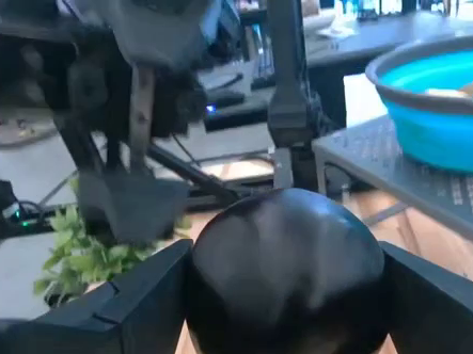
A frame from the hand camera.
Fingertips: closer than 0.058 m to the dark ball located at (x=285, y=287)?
yes

